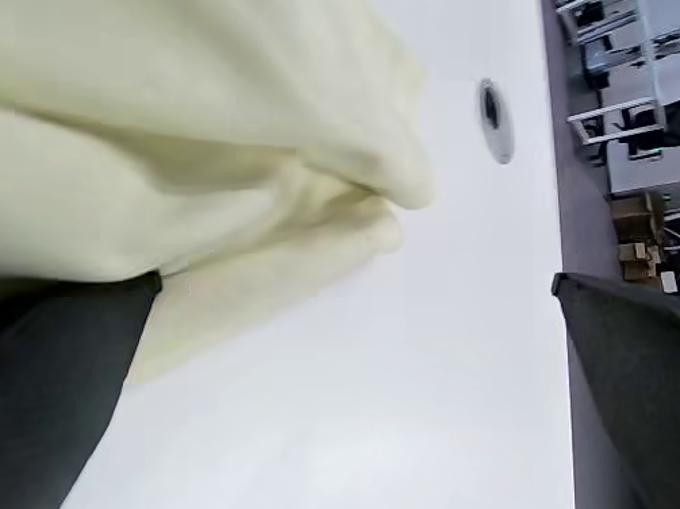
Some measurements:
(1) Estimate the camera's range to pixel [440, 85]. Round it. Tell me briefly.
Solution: 25 cm from the camera.
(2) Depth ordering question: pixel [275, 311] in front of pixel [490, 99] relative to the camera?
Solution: Yes.
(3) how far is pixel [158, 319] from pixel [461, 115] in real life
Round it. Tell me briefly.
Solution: Close to 24 cm.
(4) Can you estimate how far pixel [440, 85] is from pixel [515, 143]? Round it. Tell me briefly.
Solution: About 12 cm.
